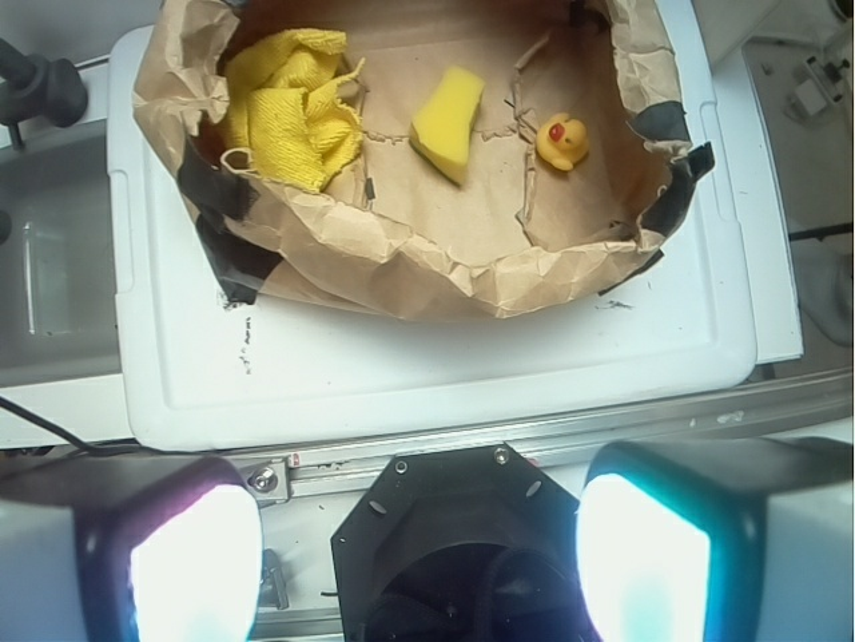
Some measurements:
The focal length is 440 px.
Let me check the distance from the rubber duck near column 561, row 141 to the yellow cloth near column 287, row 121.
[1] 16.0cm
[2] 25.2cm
[1] 16.0cm
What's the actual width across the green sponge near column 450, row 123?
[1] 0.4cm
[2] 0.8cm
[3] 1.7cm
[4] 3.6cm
[4] 3.6cm
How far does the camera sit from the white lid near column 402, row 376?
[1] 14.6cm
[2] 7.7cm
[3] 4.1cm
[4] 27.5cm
[4] 27.5cm
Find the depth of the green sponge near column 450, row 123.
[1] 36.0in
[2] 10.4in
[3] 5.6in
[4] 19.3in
[2] 10.4in
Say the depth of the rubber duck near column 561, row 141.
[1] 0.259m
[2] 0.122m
[1] 0.259m
